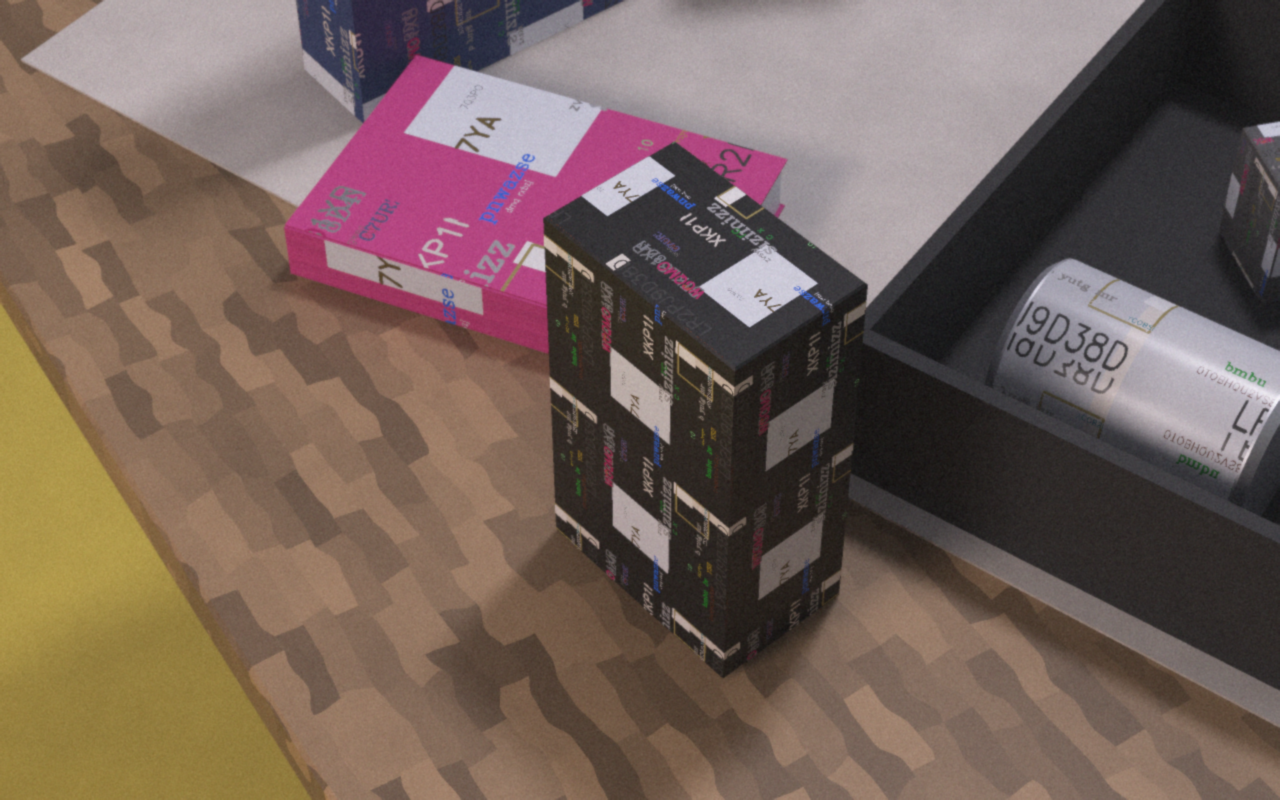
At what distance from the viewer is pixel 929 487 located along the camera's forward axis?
0.953 meters

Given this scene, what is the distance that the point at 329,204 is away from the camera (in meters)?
1.045

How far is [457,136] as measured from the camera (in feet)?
3.528

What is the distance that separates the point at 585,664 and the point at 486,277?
0.609 feet

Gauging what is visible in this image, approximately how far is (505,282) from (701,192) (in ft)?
0.611

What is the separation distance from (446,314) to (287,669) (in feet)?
0.620

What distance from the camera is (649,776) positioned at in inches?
34.66

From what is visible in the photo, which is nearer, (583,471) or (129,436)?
(583,471)

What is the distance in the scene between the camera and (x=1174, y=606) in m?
0.910

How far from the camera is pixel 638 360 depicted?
2.739 feet

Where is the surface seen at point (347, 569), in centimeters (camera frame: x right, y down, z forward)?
(-11.4, 6.6, 94.6)

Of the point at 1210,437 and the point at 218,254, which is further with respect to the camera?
the point at 218,254

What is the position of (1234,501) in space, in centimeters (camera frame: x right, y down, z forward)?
(22.1, 3.8, 90.6)

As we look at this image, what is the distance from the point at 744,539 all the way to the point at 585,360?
85 mm

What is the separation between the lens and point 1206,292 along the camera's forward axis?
104.4 centimetres

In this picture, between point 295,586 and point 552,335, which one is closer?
point 552,335

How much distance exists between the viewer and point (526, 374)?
101.7 centimetres
